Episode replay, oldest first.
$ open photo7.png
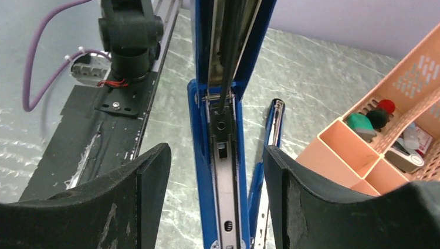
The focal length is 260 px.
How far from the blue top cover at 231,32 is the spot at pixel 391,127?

approximately 559 millimeters

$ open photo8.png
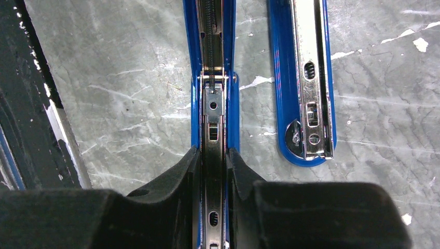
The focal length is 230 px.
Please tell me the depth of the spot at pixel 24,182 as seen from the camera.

approximately 198 millimeters

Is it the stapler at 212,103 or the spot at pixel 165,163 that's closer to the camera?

the stapler at 212,103

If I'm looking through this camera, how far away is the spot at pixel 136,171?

approximately 179 millimeters

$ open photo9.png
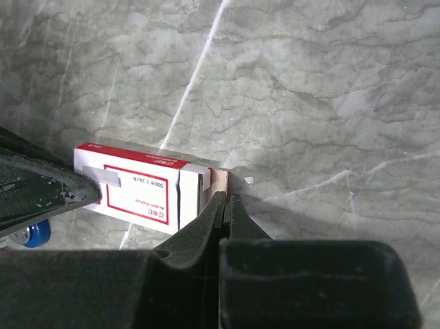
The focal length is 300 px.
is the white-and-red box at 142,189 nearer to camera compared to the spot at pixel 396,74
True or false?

false

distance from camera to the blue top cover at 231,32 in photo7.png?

approximately 101 millimeters

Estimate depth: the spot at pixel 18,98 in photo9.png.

approximately 200 millimeters

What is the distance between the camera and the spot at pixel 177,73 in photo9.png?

approximately 147 millimeters

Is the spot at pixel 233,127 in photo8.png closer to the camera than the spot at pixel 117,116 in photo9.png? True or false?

true

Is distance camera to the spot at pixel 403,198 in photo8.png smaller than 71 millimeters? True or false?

false

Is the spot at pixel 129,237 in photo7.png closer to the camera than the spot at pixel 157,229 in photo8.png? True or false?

false

